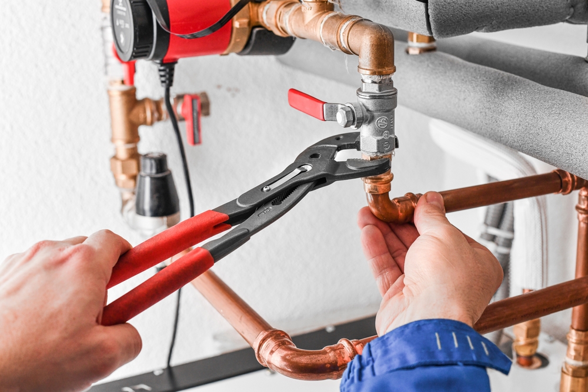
which one is more distant the blue sleeve cuff at <426, 349> or the copper pipe at <276, 339>
Answer: the copper pipe
What does the copper pipe at <276, 339> measure across?
Answer: around 3 cm
Hey, which is nearer the camera, the power cord at <170, 111> or the red plier grip at <169, 272>?
Answer: the red plier grip
Distance from the copper pipe at <276, 339> to the blue sleeve cuff at <426, 349>?
Answer: around 15 cm
